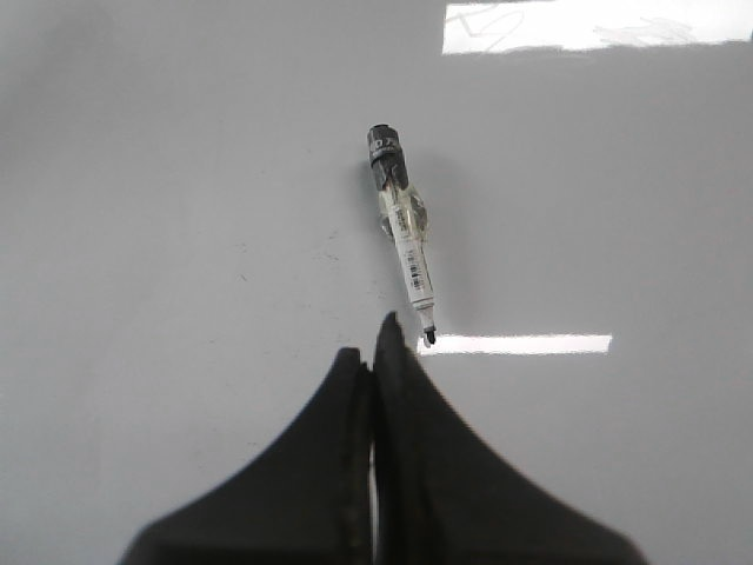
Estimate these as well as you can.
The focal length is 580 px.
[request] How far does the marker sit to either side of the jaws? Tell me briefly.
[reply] Looks like 1.9 cm right.
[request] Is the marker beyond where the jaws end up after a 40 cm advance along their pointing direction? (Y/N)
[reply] N
